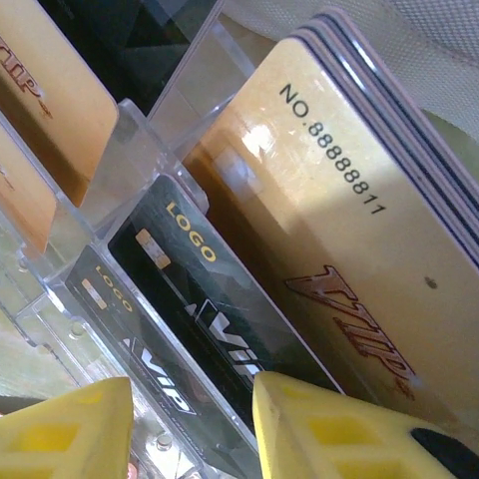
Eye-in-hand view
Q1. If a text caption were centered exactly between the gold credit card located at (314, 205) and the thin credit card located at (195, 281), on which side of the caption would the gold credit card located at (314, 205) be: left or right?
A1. right

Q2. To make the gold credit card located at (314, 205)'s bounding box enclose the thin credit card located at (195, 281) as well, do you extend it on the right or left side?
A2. left

